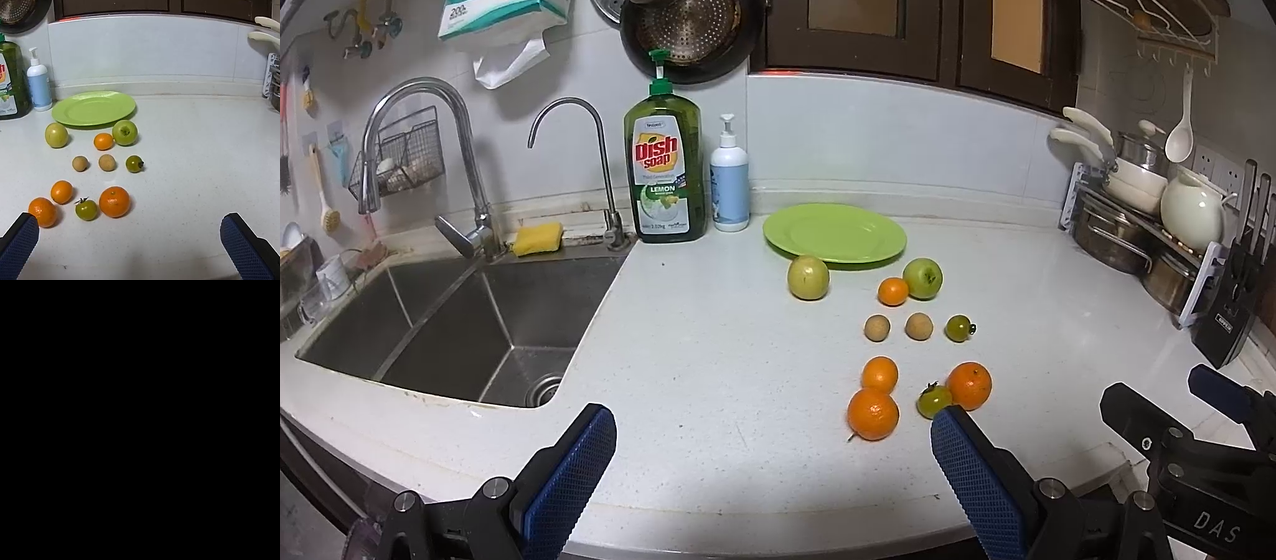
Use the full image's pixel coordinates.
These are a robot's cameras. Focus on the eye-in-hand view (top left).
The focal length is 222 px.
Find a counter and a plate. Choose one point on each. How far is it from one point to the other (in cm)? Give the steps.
Counter: pixel (198, 189), depth ≈ 33.6 cm
Plate: pixel (94, 109), depth ≈ 59.7 cm
Gap in the image plane ≈ 26.8 cm
Depth gap = 59.7 - 33.6 = 26.1 cm
Distance = sqrt(gap in the image plane^2 + depth gap^2) = sqrt(26.8^2 + 26.1^2) = 37.4 cm
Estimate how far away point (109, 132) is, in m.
0.493
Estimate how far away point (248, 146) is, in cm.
43.1
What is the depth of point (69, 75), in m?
0.652
